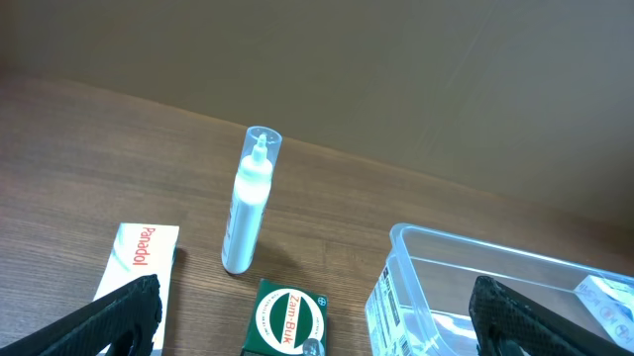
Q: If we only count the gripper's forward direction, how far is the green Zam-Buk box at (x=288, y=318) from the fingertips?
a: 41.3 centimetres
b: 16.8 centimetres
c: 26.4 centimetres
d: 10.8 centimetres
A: d
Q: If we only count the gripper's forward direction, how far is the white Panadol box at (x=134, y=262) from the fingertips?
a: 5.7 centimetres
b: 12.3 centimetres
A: b
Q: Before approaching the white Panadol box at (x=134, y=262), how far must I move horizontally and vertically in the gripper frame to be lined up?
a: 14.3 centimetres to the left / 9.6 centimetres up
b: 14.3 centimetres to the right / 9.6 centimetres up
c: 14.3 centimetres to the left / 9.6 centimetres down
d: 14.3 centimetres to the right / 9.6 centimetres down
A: c
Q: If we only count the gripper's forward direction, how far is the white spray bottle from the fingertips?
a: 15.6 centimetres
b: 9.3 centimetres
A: a
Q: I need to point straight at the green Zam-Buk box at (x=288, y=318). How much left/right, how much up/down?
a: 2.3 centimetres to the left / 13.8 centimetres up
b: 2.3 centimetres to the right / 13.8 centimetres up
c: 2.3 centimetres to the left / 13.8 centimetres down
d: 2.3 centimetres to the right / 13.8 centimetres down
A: c
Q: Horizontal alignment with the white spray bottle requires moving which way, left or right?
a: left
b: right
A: a
